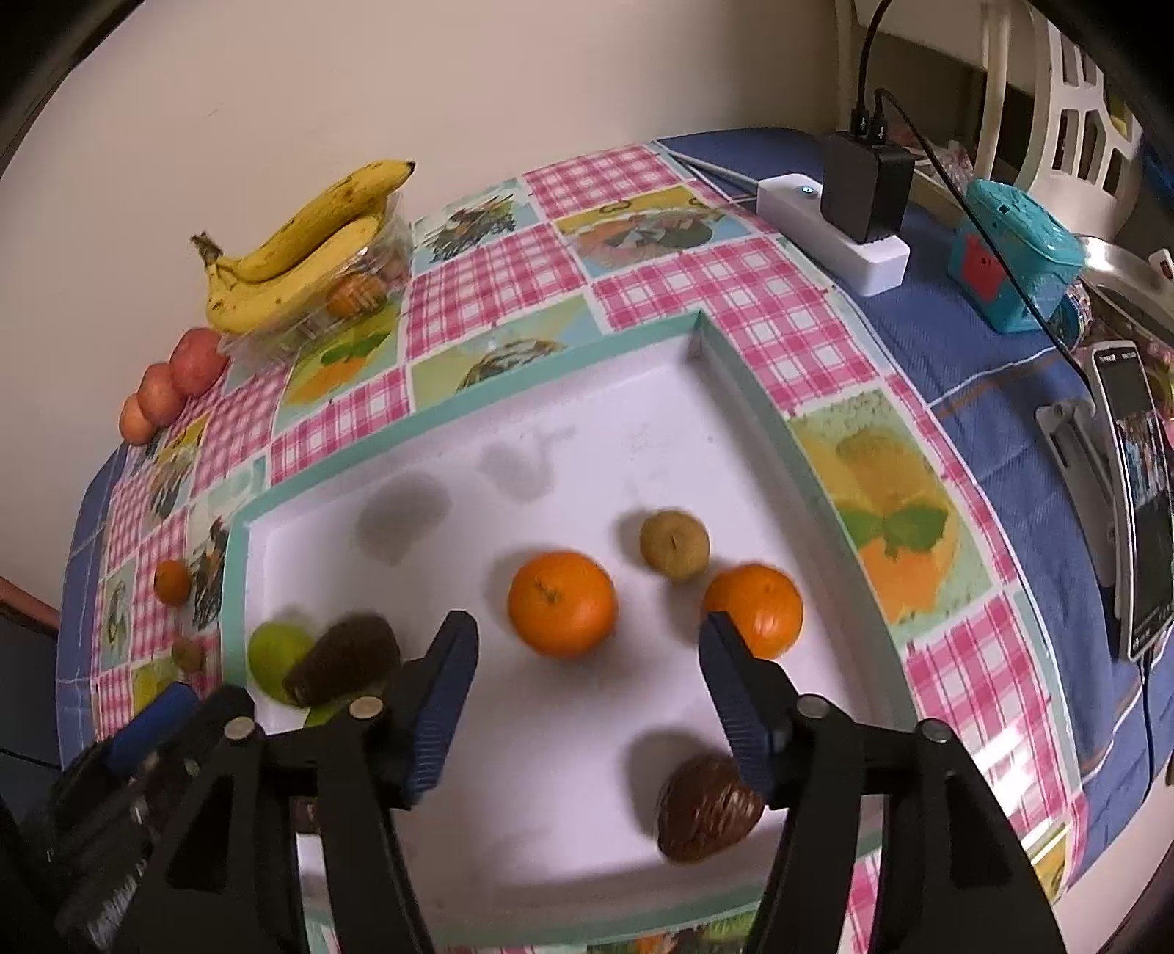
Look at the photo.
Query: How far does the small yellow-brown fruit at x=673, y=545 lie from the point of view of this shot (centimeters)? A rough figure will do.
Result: 16
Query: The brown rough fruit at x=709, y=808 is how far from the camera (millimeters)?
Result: 110
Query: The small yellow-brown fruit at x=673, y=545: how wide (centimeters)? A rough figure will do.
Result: 3
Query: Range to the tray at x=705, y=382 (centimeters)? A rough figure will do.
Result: 21
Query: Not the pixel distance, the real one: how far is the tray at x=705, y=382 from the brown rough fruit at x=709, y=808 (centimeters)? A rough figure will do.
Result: 18
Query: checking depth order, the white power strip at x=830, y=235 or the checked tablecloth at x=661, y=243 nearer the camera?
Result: white power strip
